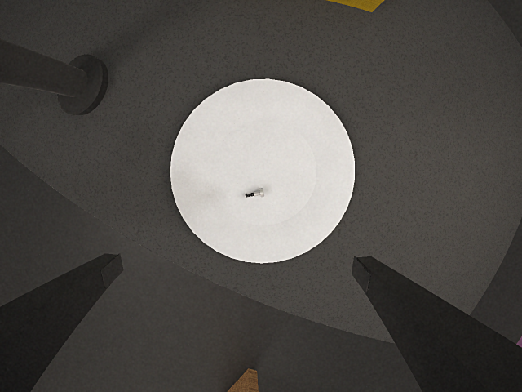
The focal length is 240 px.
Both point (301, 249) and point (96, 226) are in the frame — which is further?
point (96, 226)

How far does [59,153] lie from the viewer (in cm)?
28.6

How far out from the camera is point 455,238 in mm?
356

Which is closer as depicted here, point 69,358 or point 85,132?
point 85,132

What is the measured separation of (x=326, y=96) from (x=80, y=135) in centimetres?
35.4

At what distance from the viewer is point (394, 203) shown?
333 millimetres

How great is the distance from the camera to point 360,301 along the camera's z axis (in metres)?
0.364

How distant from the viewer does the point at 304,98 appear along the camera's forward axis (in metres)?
0.283

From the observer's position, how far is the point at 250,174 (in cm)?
30.7

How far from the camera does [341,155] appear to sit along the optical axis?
11.84 inches

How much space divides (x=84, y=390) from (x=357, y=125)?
2601 mm

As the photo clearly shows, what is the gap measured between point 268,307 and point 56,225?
1.178 meters

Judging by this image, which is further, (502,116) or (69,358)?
(69,358)

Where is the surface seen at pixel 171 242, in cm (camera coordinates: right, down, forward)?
(-12.5, 6.5, 32.3)

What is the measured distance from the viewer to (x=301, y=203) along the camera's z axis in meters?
0.319

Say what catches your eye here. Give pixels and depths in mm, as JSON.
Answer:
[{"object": "plate", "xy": [269, 156], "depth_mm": 305}, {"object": "bolt", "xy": [255, 193], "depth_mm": 304}]

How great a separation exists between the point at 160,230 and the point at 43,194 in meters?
1.156

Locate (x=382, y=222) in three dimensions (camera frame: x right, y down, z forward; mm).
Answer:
(185, 40, 337)
